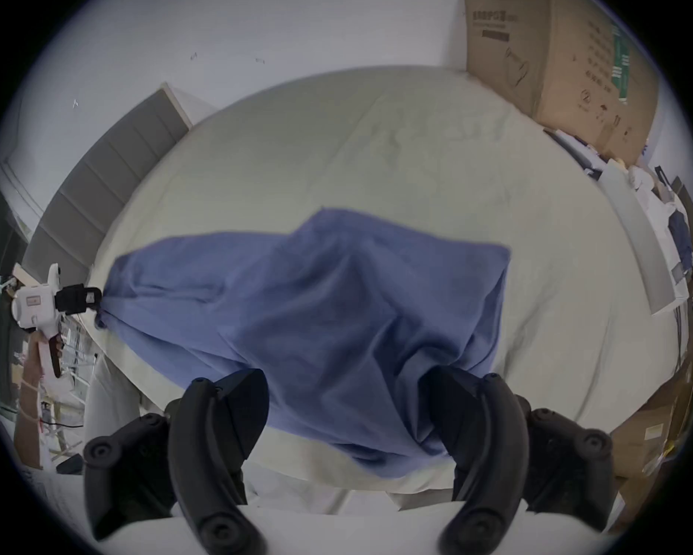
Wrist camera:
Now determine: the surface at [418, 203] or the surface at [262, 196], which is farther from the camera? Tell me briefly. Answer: The surface at [262, 196].
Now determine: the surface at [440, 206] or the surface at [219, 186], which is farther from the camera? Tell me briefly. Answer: The surface at [219, 186].
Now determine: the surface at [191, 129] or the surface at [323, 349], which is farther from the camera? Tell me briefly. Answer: The surface at [191, 129].
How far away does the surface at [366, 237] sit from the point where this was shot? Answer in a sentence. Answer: It's 0.223m away.
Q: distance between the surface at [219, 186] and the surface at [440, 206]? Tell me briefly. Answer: Somewhere around 0.367m.
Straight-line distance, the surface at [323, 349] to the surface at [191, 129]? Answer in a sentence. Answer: I'd say 1.470m.
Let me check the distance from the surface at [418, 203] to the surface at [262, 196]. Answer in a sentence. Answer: My estimate is 0.208m.
